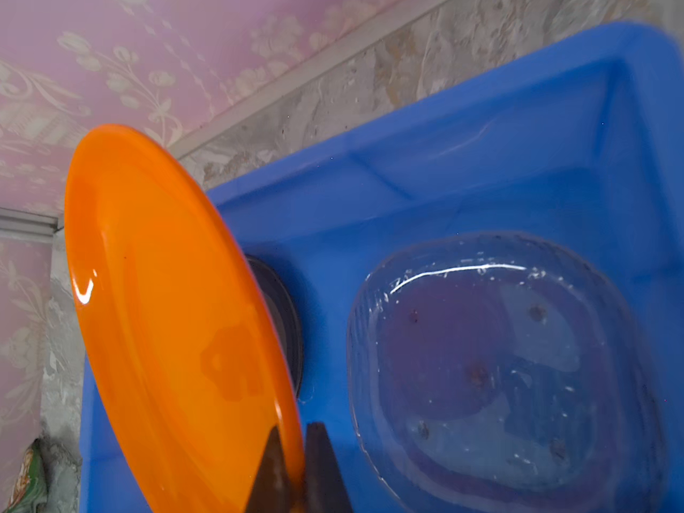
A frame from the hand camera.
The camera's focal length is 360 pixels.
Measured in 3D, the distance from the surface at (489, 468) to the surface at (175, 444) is 16 centimeters.
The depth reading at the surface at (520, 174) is 21 centimeters.
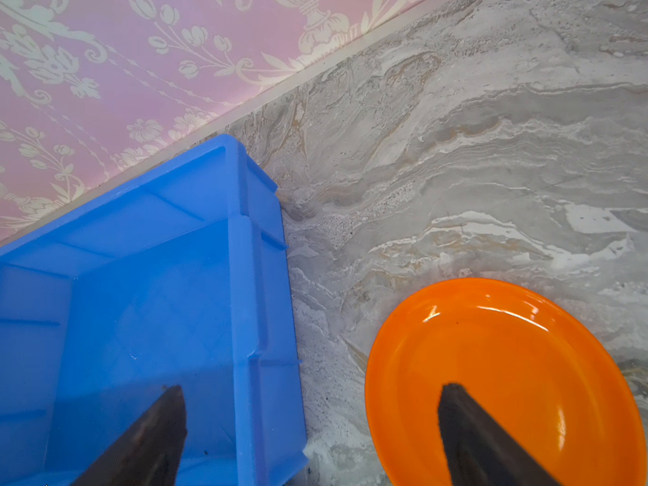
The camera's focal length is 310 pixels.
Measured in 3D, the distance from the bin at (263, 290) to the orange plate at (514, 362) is 17 centimeters.
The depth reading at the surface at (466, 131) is 28 centimeters.
